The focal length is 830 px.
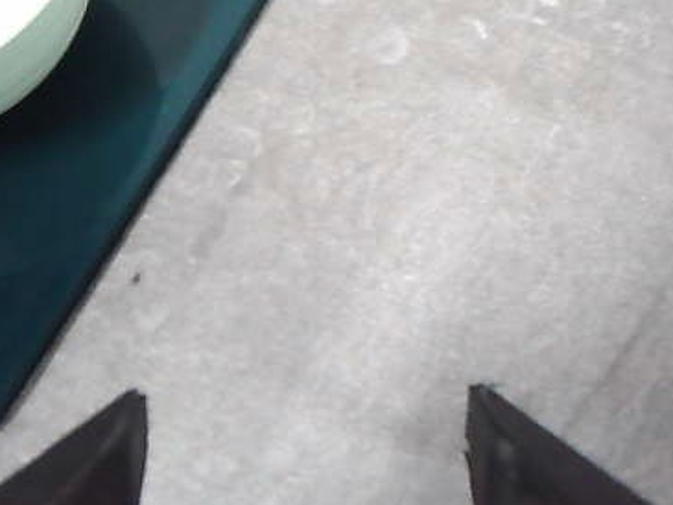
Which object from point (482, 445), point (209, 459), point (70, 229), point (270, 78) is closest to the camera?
point (482, 445)

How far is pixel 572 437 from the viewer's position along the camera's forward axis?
23.5 centimetres

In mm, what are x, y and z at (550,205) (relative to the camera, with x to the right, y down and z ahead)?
(66, -15, 262)

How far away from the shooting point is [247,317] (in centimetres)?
24.7

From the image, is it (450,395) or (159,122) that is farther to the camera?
(159,122)

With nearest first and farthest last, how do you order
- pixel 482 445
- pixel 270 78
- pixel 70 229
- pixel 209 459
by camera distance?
pixel 482 445 → pixel 209 459 → pixel 70 229 → pixel 270 78

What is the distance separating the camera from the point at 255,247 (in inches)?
10.04

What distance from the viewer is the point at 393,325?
0.809 ft

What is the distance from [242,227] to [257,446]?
2.63 inches

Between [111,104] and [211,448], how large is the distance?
11.6cm

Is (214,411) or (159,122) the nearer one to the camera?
(214,411)

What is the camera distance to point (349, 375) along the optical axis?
241 mm

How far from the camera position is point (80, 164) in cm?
26.1

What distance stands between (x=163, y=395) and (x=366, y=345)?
6.0cm

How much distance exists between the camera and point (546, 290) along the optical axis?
251 mm

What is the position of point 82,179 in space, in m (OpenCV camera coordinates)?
(-0.080, -0.023, 0.259)

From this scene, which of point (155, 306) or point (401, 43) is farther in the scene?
point (401, 43)

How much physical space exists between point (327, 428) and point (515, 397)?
2.11 inches

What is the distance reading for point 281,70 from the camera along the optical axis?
11.00 inches

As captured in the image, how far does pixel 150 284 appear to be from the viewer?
25.0 centimetres

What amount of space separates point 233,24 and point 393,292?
106 millimetres

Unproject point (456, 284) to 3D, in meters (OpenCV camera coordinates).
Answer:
(0.036, 0.010, 0.251)
